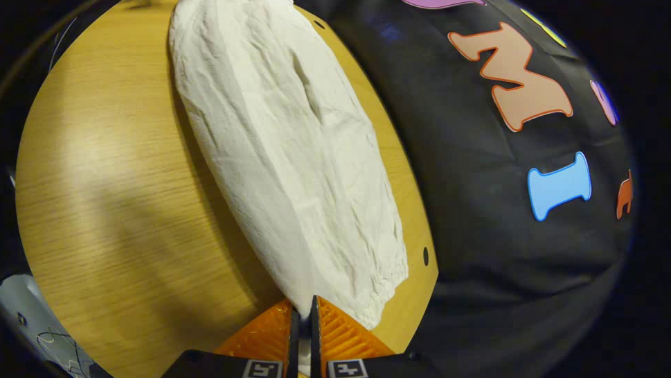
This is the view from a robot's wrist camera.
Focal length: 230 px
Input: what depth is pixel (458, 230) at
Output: 60.9 centimetres
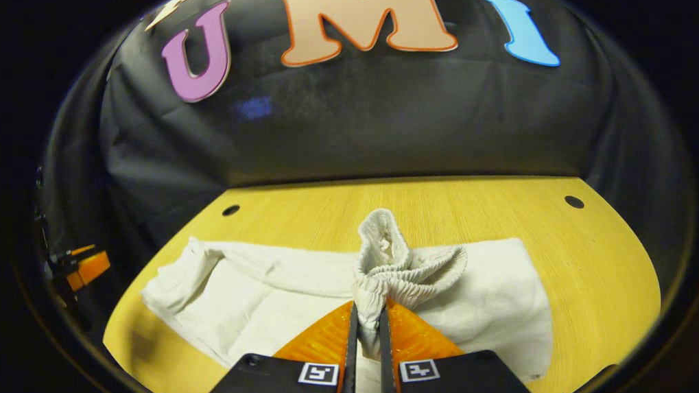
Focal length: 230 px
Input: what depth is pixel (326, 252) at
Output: 31.5 centimetres
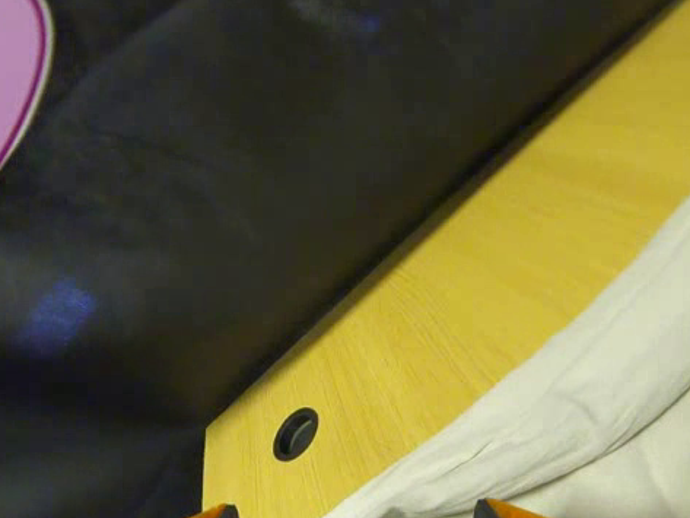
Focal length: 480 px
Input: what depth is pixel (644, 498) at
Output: 12.3 centimetres
